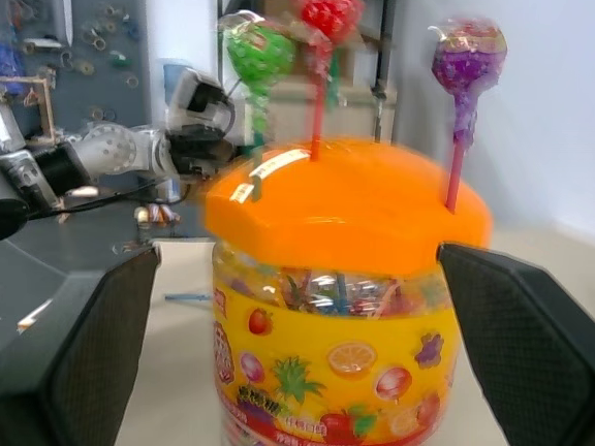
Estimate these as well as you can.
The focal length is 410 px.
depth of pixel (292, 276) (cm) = 17.0
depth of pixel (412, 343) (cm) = 17.1
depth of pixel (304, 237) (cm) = 15.5
